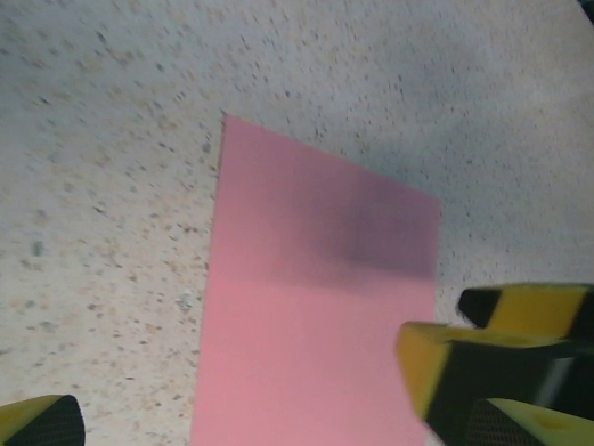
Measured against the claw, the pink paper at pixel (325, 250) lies right.
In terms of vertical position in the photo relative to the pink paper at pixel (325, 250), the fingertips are further down.
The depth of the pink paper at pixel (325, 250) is 0.254 meters.
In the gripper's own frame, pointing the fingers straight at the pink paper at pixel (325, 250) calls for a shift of 0.029 meters to the right and 0.040 meters down.
